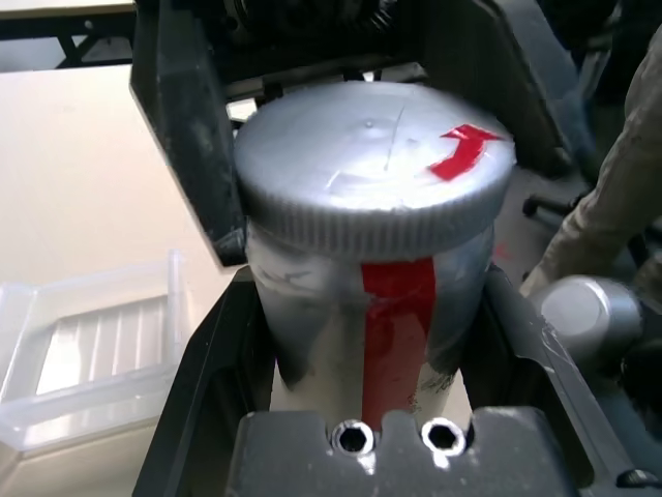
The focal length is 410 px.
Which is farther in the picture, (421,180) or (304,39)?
(304,39)

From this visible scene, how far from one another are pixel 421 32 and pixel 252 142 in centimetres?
6.3

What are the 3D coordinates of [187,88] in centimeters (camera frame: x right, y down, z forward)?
(-2.7, -3.0, 7.6)

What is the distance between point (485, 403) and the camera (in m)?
0.10

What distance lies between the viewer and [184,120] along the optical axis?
0.07 meters

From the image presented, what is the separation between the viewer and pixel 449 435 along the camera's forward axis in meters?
0.07

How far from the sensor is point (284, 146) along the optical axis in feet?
0.28

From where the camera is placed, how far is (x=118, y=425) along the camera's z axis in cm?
21.2

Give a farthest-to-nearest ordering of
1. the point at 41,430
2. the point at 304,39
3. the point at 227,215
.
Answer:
the point at 41,430
the point at 304,39
the point at 227,215

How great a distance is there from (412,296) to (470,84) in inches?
2.10

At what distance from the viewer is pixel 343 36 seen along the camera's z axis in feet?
0.39

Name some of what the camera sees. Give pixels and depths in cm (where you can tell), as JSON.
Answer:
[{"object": "whitish-grey bottle", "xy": [310, 343], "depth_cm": 9.1}, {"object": "clear box", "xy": [93, 351]}]

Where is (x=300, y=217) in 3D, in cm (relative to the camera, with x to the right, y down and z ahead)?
(-0.5, -0.6, 7.2)

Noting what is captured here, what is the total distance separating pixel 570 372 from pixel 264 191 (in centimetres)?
7.0

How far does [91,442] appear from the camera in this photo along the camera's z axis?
0.21 metres

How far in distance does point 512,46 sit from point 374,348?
67 millimetres

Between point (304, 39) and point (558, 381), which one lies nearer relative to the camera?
point (558, 381)

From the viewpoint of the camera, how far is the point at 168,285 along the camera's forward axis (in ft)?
0.95
